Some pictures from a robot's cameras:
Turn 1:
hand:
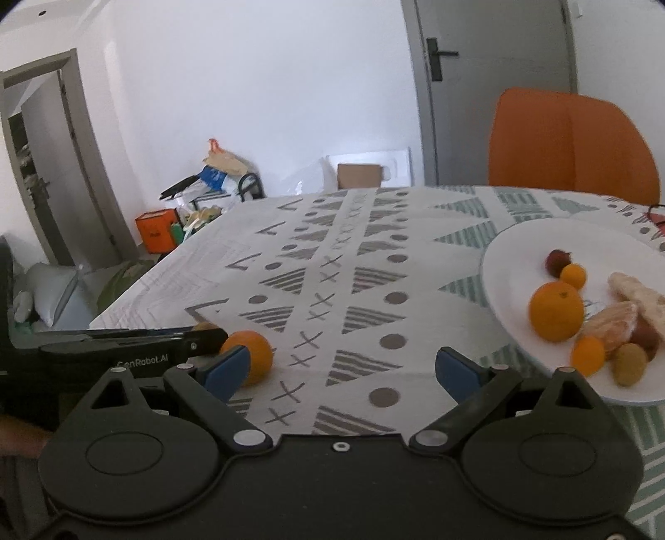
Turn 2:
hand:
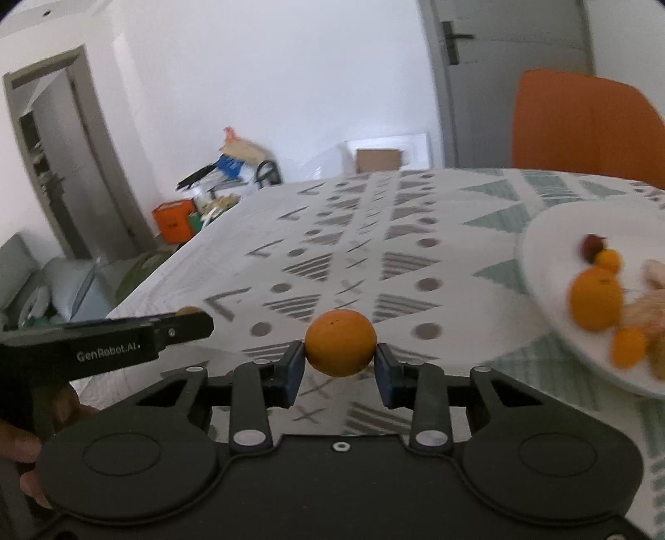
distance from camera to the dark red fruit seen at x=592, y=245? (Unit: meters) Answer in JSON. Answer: {"result_m": 0.19}
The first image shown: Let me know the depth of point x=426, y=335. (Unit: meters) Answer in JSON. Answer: {"result_m": 0.21}
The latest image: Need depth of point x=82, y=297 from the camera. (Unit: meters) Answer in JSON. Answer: {"result_m": 1.08}
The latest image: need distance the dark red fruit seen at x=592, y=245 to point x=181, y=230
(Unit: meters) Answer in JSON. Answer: {"result_m": 2.52}
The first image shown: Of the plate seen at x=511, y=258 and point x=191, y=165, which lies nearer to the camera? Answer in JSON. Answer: {"result": "plate seen at x=511, y=258"}
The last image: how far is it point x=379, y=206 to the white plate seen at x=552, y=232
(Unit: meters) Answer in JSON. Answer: {"result_m": 0.21}
